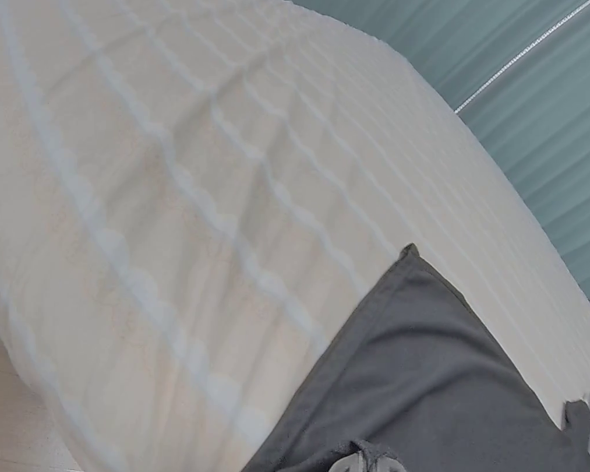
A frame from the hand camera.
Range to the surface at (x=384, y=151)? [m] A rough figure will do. Around 0.47 meters
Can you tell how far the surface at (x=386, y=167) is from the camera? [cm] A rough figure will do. Around 44 centimeters
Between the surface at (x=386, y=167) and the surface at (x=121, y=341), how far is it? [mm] Around 396 millimeters
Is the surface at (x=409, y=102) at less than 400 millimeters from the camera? No
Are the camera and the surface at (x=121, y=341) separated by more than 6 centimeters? Yes
